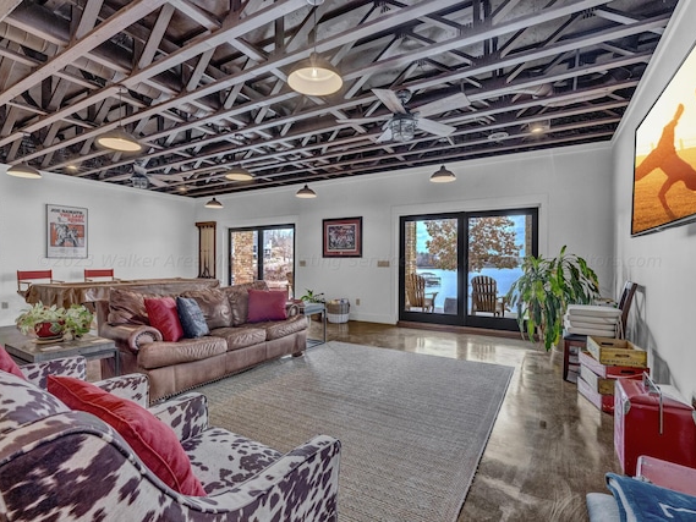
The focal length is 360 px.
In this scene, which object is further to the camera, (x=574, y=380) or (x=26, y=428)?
(x=574, y=380)

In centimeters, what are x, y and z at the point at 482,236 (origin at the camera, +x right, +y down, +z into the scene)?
(222, -40, 598)

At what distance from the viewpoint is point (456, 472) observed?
6.94 ft

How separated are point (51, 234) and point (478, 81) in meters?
7.75

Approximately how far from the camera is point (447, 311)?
6306 mm

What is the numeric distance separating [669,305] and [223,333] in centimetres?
382

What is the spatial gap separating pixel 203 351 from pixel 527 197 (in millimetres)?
4989

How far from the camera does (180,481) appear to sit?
0.90 metres

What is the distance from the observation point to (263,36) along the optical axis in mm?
2997

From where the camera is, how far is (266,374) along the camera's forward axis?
3.79 meters

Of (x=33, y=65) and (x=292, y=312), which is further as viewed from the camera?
(x=292, y=312)

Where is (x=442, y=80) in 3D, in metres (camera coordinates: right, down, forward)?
(0.83, -1.59, 3.18)

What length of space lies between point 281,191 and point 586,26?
21.0 feet

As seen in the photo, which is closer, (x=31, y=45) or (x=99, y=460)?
(x=99, y=460)

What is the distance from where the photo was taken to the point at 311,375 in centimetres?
375

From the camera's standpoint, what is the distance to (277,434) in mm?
2540

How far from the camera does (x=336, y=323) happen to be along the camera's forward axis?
678 centimetres

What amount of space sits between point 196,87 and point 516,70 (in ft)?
9.72

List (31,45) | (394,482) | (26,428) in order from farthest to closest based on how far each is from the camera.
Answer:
1. (31,45)
2. (394,482)
3. (26,428)

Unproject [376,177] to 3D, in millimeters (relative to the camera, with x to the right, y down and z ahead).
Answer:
(535, -1589, 6921)

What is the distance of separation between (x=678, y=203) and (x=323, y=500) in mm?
2475

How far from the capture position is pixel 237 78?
3185 millimetres

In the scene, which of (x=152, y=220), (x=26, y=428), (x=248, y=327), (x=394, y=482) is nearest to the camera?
(x=26, y=428)
